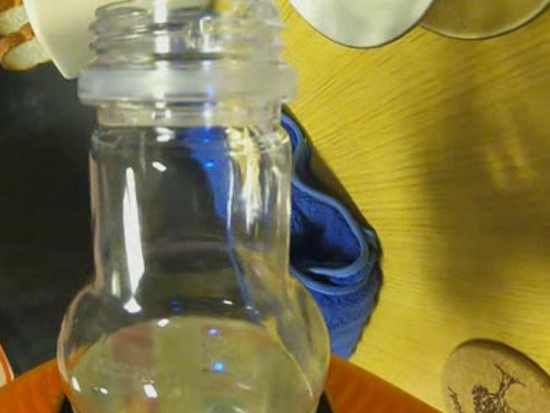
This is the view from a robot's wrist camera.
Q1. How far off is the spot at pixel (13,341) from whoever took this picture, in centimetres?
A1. Close to 55.3 centimetres.

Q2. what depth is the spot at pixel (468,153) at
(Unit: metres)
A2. Its depth is about 0.201 metres.

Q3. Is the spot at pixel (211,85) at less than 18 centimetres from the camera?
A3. Yes.

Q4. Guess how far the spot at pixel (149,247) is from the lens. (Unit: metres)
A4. It's roughly 0.086 metres from the lens.

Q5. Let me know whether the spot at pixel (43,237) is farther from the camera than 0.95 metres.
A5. No.

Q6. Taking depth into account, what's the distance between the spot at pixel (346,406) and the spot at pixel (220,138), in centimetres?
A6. roughly 8.5 centimetres

